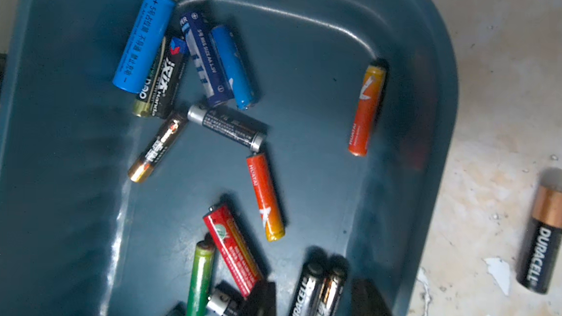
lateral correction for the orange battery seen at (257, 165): left
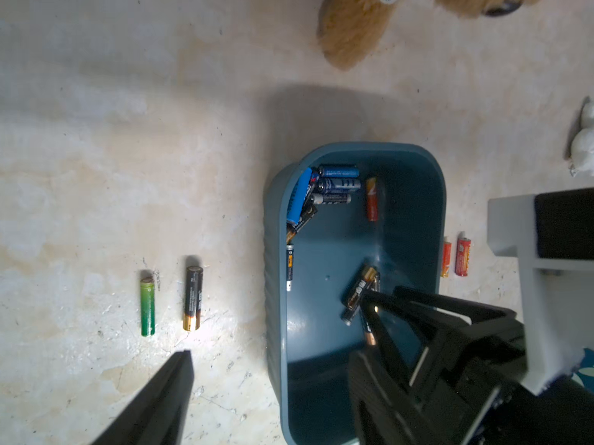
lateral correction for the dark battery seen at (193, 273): left
